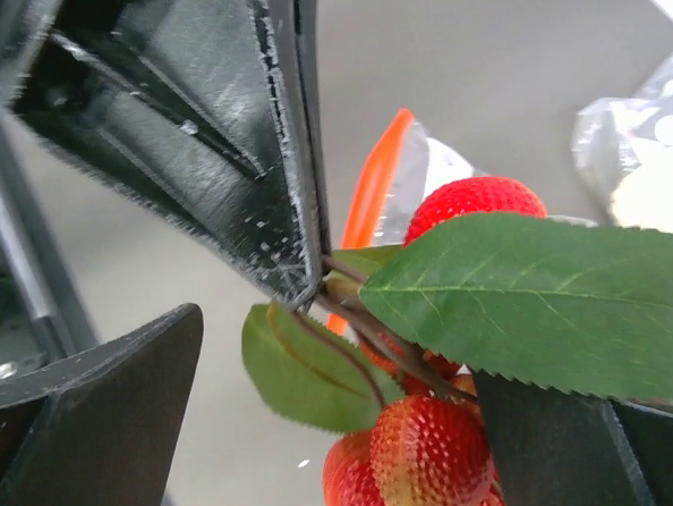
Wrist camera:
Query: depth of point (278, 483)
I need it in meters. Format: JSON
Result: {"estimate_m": 0.394}
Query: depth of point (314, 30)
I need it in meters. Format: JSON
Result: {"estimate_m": 0.112}
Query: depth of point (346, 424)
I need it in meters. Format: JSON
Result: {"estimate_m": 0.137}
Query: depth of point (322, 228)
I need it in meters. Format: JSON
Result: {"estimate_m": 0.119}
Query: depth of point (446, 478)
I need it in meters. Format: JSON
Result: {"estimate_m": 0.102}
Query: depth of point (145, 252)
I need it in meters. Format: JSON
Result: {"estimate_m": 0.459}
